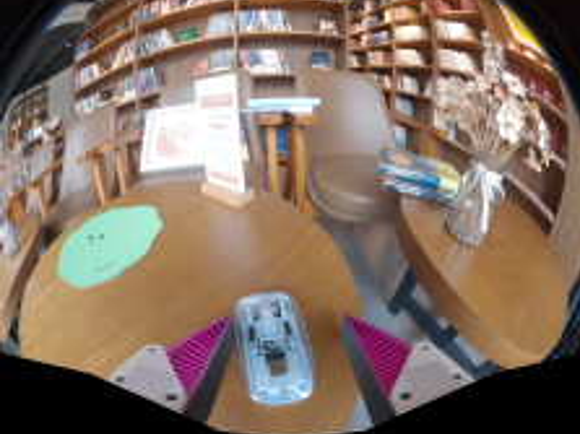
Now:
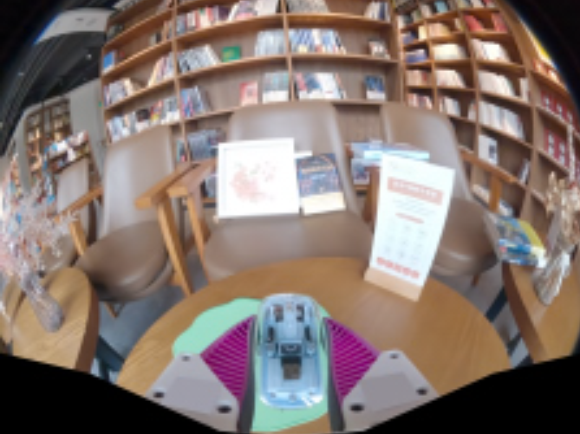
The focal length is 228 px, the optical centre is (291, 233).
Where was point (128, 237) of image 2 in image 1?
[77, 197]
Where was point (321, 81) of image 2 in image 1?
[264, 57]
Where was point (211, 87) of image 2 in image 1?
[167, 67]
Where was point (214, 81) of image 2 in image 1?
[170, 62]
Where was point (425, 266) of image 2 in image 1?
[239, 169]
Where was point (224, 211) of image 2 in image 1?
[146, 166]
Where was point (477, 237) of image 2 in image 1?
hidden
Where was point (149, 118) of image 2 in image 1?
[110, 97]
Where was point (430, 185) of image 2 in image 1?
[224, 93]
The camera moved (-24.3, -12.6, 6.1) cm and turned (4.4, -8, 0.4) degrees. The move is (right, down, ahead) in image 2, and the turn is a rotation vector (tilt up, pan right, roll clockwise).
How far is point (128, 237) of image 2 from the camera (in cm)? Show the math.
Same point in image 1: (77, 197)
Lens distortion: too large to triangulate
Depth by eye ≈ 77.6 cm
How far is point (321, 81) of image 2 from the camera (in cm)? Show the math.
Same point in image 1: (264, 57)
Lens distortion: too large to triangulate
Depth by eye ≈ 140.8 cm
